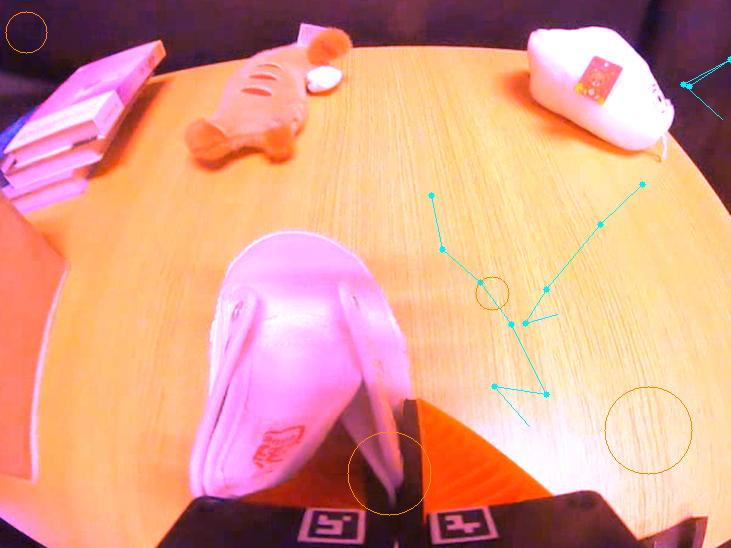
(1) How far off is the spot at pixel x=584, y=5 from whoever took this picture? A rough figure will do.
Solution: ~469 mm
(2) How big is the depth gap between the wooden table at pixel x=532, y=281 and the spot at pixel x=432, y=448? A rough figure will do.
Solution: ~171 mm
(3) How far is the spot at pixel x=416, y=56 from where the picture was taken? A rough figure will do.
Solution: ~508 mm
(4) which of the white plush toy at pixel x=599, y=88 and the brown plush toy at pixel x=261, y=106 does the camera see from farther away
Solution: the brown plush toy
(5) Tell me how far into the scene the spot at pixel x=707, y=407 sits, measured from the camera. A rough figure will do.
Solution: ~194 mm
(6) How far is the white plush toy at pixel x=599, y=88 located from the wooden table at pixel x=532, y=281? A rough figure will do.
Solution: ~226 mm
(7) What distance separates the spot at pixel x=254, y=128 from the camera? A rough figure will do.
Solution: ~355 mm
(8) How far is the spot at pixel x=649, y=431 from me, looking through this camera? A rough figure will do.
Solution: ~198 mm
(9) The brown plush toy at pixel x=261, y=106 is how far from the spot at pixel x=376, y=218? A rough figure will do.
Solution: ~180 mm
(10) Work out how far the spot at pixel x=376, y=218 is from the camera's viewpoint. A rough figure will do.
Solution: ~327 mm
